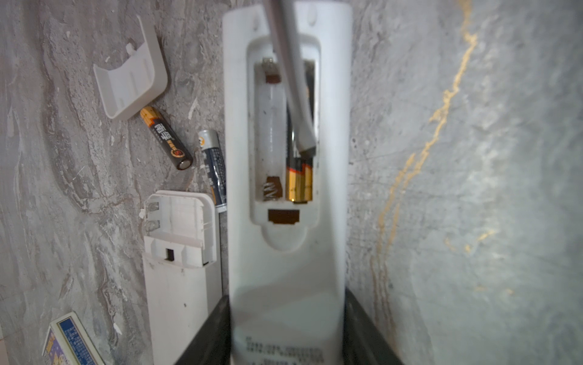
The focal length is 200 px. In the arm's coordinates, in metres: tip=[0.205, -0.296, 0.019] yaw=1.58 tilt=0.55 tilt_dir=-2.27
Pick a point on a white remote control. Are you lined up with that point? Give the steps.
White remote control: at (285, 268)
Going straight down, the gripper lands at: (283, 307)
Offset right in the picture ≈ 0.007 m
Offset up in the picture ≈ 0.024 m
Picture right, in the arm's axes = (cos(yaw), sin(yaw)) = (cos(1.58), sin(1.58)) = (-0.009, 1.000)
Picture up, in the arm's axes = (-sin(yaw), cos(yaw)) = (-1.000, -0.009)
Move = offset right × picture right + offset up × picture up = 0.007 × (-0.009, 1.000) + 0.024 × (-1.000, -0.009) = (-0.024, 0.007) m
New position = tip + move = (0.205, -0.296) + (-0.024, 0.007) = (0.181, -0.289) m
Distance to move = √((-0.024)² + 0.007²) = 0.025 m
Lined up (within 0.02 m)? 0.025 ≥ 0.02, so no
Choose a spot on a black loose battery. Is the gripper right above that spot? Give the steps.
Black loose battery: at (165, 137)
Going straight down, the gripper lands at: (283, 307)
Offset right in the picture ≈ -0.077 m
Offset up in the picture ≈ 0.076 m
Picture right, in the arm's axes = (cos(yaw), sin(yaw)) = (cos(1.58), sin(1.58)) = (-0.009, 1.000)
Picture up, in the arm's axes = (-sin(yaw), cos(yaw)) = (-1.000, -0.009)
Move = offset right × picture right + offset up × picture up = -0.077 × (-0.009, 1.000) + 0.076 × (-1.000, -0.009) = (-0.075, -0.078) m
New position = tip + move = (0.205, -0.296) + (-0.075, -0.078) = (0.130, -0.374) m
Distance to move = √((-0.075)² + (-0.078)²) = 0.108 m
Lined up (within 0.02 m)? 0.108 ≥ 0.02, so no
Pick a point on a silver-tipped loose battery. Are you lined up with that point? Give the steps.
Silver-tipped loose battery: at (214, 164)
Going straight down, the gripper lands at: (283, 307)
Offset right in the picture ≈ -0.042 m
Offset up in the picture ≈ 0.060 m
Picture right, in the arm's axes = (cos(yaw), sin(yaw)) = (cos(1.58), sin(1.58)) = (-0.009, 1.000)
Picture up, in the arm's axes = (-sin(yaw), cos(yaw)) = (-1.000, -0.009)
Move = offset right × picture right + offset up × picture up = -0.042 × (-0.009, 1.000) + 0.060 × (-1.000, -0.009) = (-0.060, -0.043) m
New position = tip + move = (0.205, -0.296) + (-0.060, -0.043) = (0.145, -0.339) m
Distance to move = √((-0.060)² + (-0.043)²) = 0.074 m
Lined up (within 0.02 m)? 0.074 ≥ 0.02, so no
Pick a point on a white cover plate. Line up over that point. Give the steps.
White cover plate: at (131, 72)
Going straight down, the gripper lands at: (283, 307)
Offset right in the picture ≈ -0.118 m
Offset up in the picture ≈ 0.118 m
Picture right, in the arm's axes = (cos(yaw), sin(yaw)) = (cos(1.58), sin(1.58)) = (-0.009, 1.000)
Picture up, in the arm's axes = (-sin(yaw), cos(yaw)) = (-1.000, -0.009)
Move = offset right × picture right + offset up × picture up = -0.118 × (-0.009, 1.000) + 0.118 × (-1.000, -0.009) = (-0.117, -0.119) m
New position = tip + move = (0.205, -0.296) + (-0.117, -0.119) = (0.088, -0.415) m
Distance to move = √((-0.117)² + (-0.119)²) = 0.167 m
Lined up to begin with (within 0.02 m)? 0.167 ≥ 0.02, so no
